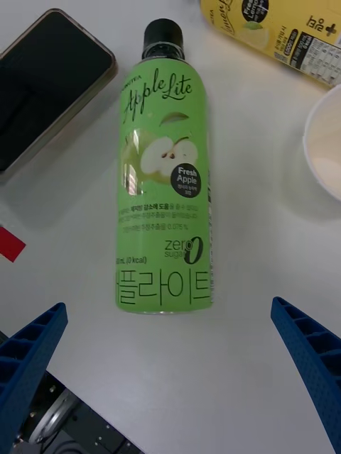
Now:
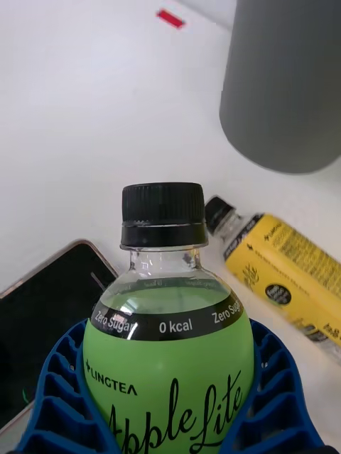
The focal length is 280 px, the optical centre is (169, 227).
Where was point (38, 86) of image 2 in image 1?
out of view
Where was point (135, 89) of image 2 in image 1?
out of view
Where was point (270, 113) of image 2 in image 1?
out of view
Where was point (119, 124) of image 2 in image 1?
out of view
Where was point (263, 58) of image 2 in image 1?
out of view
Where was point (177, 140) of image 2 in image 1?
out of view
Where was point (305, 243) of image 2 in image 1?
out of view
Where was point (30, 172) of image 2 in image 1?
out of view
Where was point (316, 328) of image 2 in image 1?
[299, 32]
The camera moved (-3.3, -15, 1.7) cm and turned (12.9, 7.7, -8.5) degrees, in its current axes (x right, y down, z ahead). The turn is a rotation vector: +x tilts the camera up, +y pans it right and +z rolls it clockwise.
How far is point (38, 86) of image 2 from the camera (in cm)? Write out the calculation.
Same point in image 1: out of view, so can't triangulate
Depth by eye ~ 34.2 cm
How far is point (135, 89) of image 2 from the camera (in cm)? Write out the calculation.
Same point in image 1: out of view, so can't triangulate
Depth by eye ~ 34.8 cm
